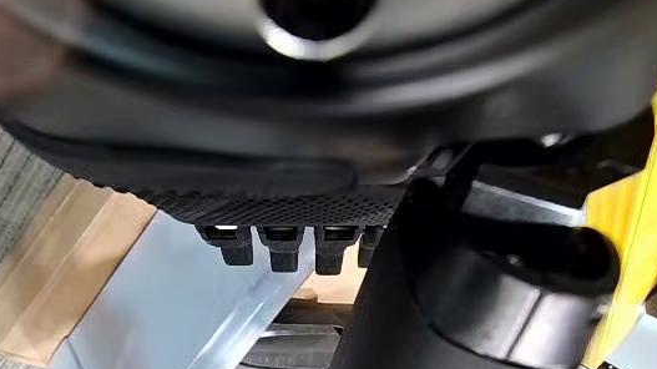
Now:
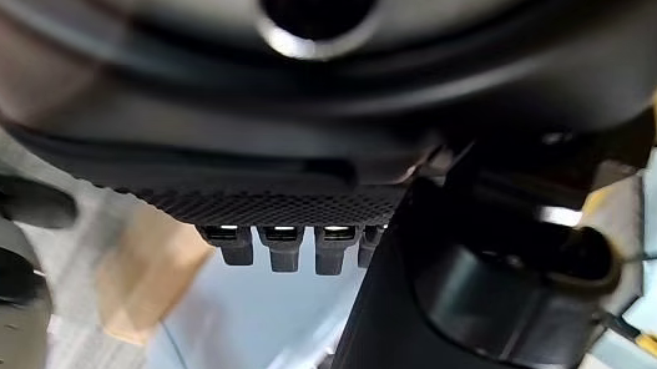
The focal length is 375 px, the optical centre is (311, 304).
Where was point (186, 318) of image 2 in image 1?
[92, 332]
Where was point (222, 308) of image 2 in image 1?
[132, 320]
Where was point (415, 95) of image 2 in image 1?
on the gripper
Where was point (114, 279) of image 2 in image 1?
[9, 292]
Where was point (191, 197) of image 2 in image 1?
on the gripper
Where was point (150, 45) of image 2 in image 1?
on the gripper
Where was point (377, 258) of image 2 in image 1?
on the gripper
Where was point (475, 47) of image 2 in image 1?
on the gripper
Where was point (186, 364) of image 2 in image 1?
out of view
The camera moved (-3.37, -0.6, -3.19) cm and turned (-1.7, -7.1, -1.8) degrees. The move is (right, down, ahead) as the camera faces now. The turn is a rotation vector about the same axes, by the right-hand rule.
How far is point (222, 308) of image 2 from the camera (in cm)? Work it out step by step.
Match in image 1: (132, 320)
Lens distortion: small
Corrected for the turn = (132, 320) rotated by (1.7, 7.1, 1.8) degrees = (186, 304)
Parallax in x = 186 − 222 = -36 px
Pixels from centre = 186 − 311 = -125 px
Depth = (focal length × move right − pixels from centre × move ahead) / parallax = (375 × (-3.37) − (-125) × (-3.19)) / (-36) = (-1263.75 − 398.75) / (-36) = -1662.5 / (-36) = 46.2 cm
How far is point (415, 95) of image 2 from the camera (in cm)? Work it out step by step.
Match in image 1: it moves with the camera, so can't triangulate
Depth by eye ≈ 4.3 cm
